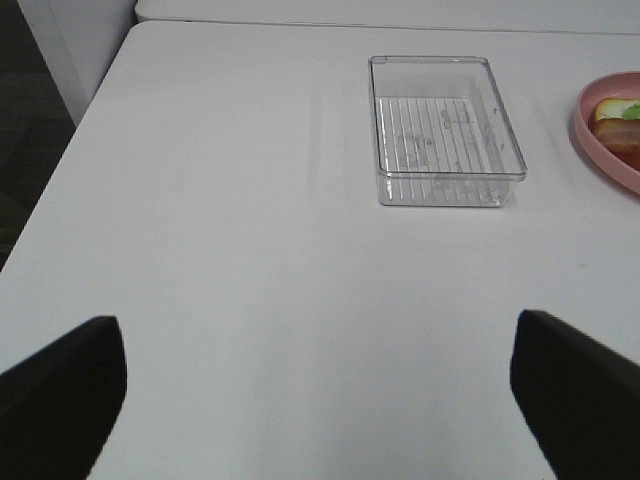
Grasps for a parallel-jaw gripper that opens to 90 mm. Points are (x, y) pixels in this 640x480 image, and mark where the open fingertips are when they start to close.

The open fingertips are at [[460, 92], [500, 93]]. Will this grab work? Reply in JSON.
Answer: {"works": false, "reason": "off_balance"}

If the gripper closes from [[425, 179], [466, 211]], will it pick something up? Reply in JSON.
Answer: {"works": false, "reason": "off_balance"}

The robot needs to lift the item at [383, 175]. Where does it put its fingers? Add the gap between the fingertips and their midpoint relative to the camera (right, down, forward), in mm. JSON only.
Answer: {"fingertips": [[358, 127], [385, 130]], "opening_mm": 30, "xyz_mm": [59, -97, 537]}

